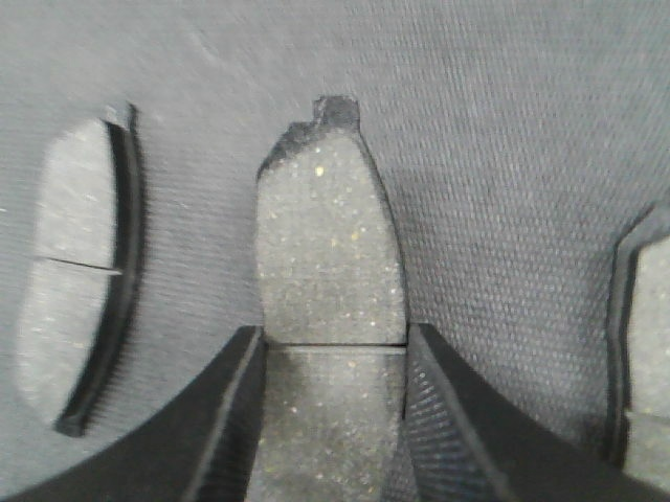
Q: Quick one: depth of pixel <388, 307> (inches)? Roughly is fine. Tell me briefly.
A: Pixel <388, 307> appears at a camera distance of 4 inches.
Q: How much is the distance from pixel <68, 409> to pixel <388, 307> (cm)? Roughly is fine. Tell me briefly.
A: A string stretched from pixel <68, 409> to pixel <388, 307> would measure 13 centimeters.
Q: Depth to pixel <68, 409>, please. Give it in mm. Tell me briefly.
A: Pixel <68, 409> lies at roughly 176 millimeters from the camera.
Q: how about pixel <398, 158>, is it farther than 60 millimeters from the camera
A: yes
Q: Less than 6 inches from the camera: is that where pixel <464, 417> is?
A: yes
